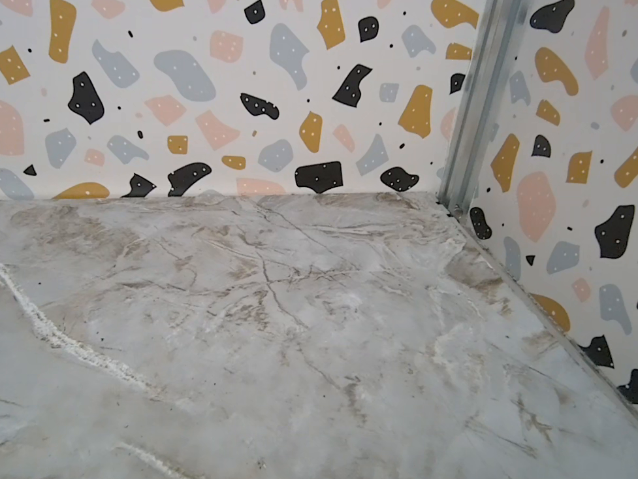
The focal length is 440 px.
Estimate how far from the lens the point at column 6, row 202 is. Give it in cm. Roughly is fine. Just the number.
41
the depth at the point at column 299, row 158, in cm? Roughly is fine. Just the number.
51
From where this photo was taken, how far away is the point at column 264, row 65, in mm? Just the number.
456
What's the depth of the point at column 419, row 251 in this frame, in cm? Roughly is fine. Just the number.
41
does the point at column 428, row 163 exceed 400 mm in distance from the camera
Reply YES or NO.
YES
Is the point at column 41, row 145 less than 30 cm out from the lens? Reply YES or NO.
NO
